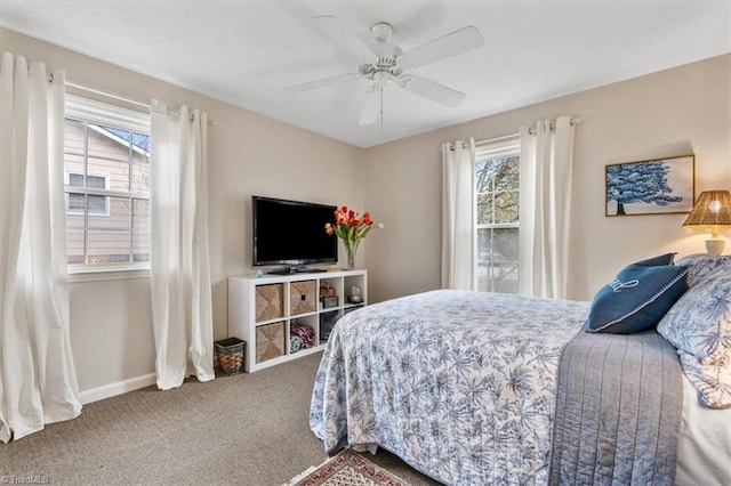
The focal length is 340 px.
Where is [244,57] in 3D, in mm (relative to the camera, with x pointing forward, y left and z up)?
(2461, 870, 1340)

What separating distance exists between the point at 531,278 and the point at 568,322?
60.8 inches

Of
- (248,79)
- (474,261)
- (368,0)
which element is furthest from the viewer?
(474,261)

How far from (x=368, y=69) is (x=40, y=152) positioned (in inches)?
84.2

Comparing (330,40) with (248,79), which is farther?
(248,79)

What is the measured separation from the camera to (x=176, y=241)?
2.76m

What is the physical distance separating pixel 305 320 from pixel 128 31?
2810 mm

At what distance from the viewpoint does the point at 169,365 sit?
8.89 feet

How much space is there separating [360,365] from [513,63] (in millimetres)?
2369

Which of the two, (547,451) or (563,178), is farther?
(563,178)

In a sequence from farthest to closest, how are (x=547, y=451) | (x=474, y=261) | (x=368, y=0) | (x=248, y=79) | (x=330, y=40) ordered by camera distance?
1. (x=474, y=261)
2. (x=248, y=79)
3. (x=330, y=40)
4. (x=368, y=0)
5. (x=547, y=451)

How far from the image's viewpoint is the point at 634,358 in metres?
1.17

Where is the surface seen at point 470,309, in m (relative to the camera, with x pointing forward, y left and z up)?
(1.98, -0.61, -0.39)

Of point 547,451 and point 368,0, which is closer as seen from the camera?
point 547,451

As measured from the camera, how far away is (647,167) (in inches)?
103

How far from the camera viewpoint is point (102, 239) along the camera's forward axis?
2.59 m

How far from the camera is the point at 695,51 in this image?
234cm

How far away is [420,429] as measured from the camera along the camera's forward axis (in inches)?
62.2

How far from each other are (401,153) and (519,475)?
11.7 feet

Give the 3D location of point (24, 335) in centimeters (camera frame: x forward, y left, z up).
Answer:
(209, 209, -57)

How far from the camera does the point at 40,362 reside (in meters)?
2.14

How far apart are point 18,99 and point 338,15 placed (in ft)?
6.64

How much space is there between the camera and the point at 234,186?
3311mm
